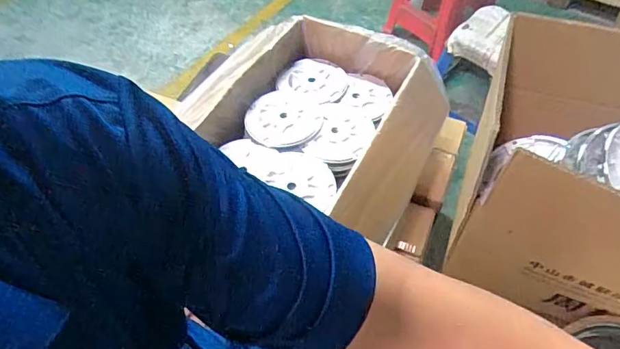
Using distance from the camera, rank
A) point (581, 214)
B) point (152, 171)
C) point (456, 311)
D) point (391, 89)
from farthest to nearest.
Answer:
point (391, 89), point (581, 214), point (456, 311), point (152, 171)

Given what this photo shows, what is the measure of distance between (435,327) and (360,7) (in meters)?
2.175

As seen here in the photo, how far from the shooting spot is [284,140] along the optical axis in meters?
0.806

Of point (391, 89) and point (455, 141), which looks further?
point (455, 141)

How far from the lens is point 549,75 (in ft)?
2.246

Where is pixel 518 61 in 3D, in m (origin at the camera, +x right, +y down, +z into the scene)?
(0.308, -0.166, 0.679)

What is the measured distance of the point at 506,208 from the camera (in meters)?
0.558

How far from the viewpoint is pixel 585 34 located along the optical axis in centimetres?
61.1

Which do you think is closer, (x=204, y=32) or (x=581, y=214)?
(x=581, y=214)

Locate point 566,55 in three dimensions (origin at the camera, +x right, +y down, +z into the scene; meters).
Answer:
(0.360, -0.166, 0.645)

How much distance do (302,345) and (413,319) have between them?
74 mm

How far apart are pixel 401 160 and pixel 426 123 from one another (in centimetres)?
7.4

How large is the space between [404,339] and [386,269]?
4.6 centimetres

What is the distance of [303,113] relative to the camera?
83.5 cm

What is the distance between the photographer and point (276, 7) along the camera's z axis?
2.151 metres

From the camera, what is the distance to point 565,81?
684 mm

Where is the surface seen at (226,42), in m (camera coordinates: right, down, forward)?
(-0.366, -0.582, 2.024)

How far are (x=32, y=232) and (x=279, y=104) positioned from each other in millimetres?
656

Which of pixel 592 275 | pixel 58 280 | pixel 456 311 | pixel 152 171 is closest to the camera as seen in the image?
pixel 58 280

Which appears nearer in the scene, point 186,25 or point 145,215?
point 145,215

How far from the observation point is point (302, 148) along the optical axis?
78.9 cm

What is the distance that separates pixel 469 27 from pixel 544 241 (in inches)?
48.66

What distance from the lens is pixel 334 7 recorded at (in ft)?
7.439
